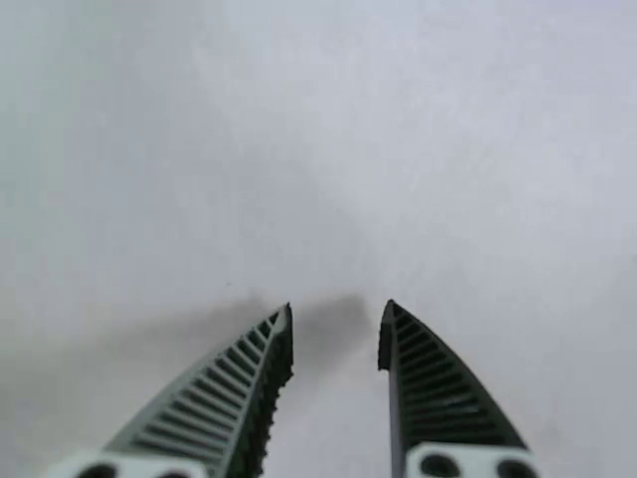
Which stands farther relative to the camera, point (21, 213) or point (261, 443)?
point (21, 213)

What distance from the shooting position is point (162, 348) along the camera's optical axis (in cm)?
12.6

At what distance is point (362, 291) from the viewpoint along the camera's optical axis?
135 millimetres

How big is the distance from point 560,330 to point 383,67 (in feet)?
0.328

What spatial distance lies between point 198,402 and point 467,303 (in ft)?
0.284

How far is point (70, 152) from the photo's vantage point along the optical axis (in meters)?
0.125

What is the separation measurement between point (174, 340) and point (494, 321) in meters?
0.096

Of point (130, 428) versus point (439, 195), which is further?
point (439, 195)

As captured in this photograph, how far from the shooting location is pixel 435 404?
8.7cm

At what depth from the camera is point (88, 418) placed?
4.80 inches

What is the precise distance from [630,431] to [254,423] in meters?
0.129

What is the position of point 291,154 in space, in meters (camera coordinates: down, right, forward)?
(-0.026, -0.008, 0.134)

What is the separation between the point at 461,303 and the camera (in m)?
0.139

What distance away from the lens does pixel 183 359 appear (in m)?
0.126

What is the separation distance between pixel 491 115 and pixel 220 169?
0.286 feet

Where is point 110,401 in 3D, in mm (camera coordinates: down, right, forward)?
(44, -56, 123)

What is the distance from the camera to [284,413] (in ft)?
0.425

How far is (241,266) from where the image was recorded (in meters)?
0.130

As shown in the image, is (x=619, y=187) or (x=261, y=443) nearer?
(x=261, y=443)

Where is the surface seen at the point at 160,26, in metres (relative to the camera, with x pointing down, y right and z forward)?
(-0.062, -0.046, 0.131)
